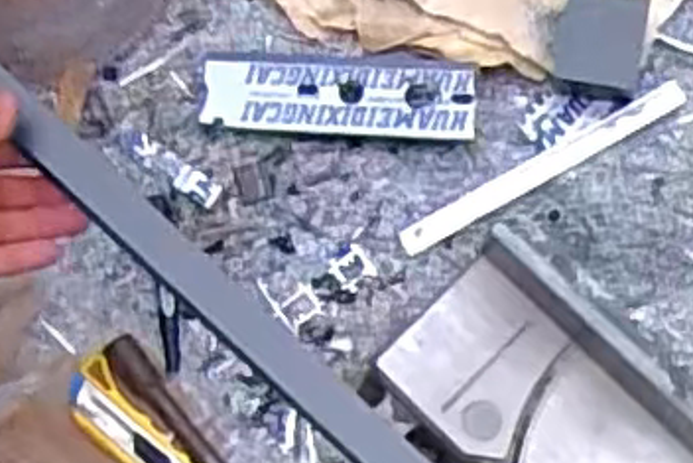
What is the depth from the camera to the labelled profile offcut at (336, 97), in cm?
90.2
